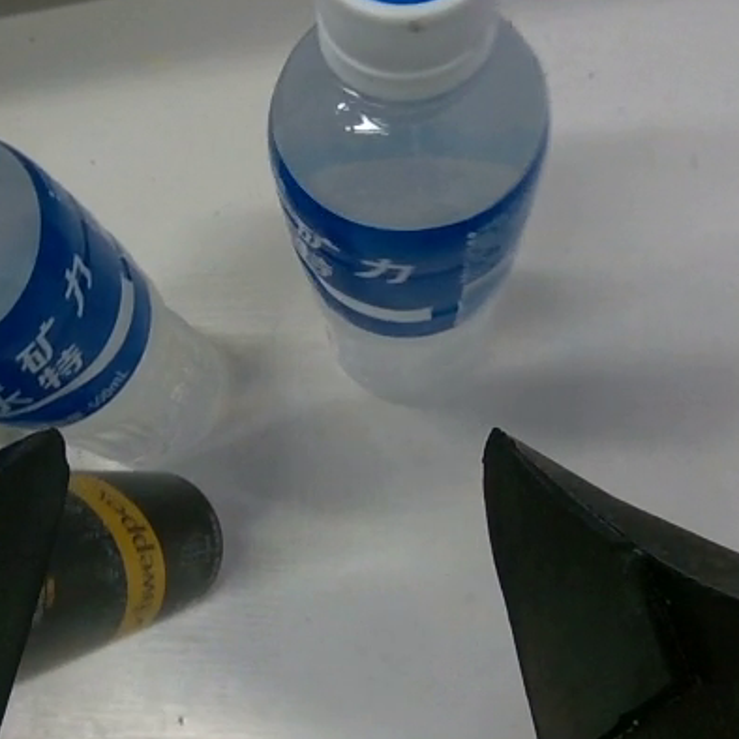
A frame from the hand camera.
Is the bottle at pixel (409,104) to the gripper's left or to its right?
Going by the photo, right.

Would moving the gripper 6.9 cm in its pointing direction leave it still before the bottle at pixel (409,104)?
no

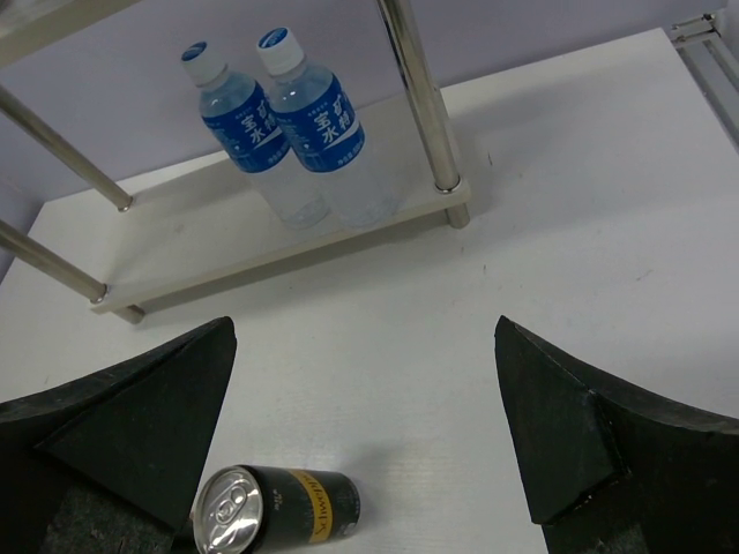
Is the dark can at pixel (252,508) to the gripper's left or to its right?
Going by the photo, left.

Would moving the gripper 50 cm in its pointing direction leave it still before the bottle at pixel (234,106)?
no

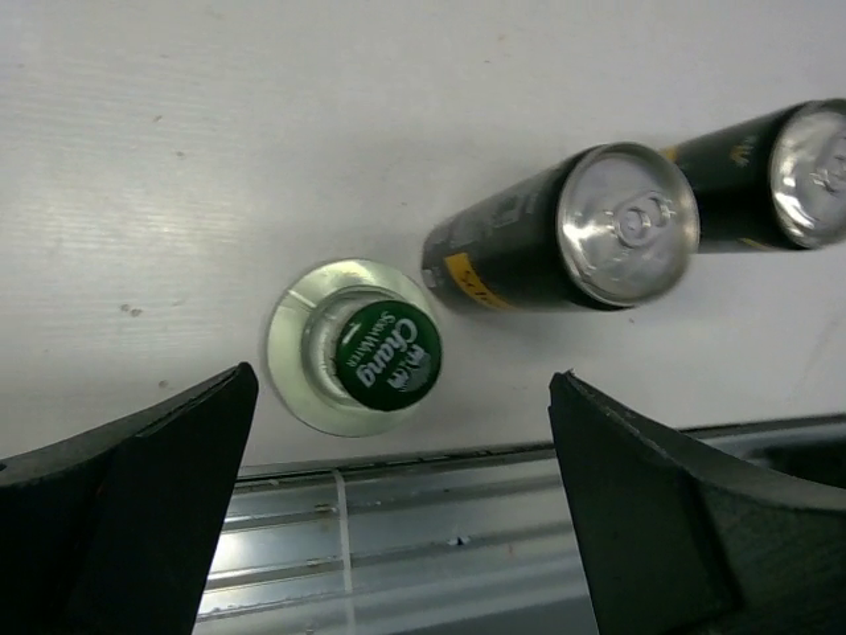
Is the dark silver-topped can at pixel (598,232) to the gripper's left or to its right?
Going by the photo, right.

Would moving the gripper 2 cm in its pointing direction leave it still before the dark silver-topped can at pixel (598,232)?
yes

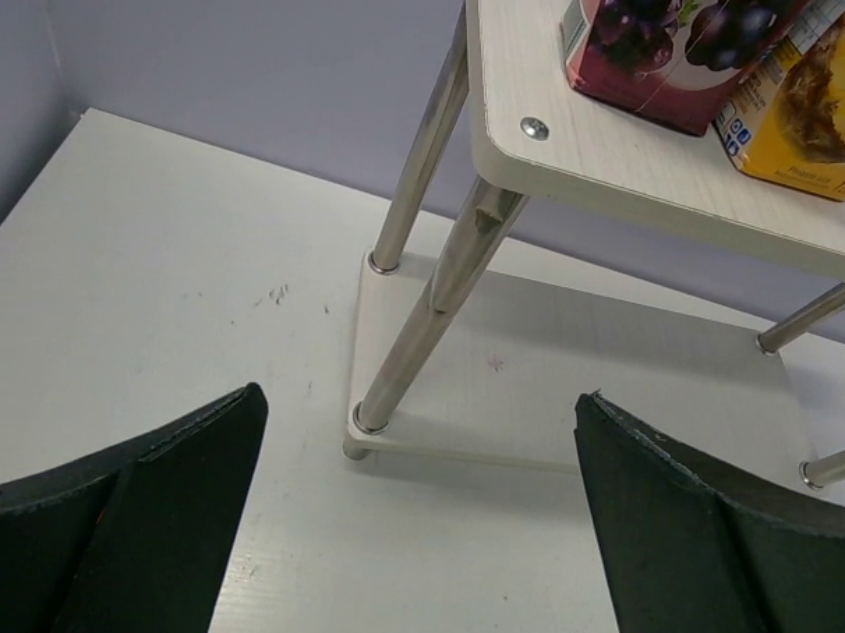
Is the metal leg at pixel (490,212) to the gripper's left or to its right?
Going by the photo, right.

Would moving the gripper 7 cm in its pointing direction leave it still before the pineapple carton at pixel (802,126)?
yes

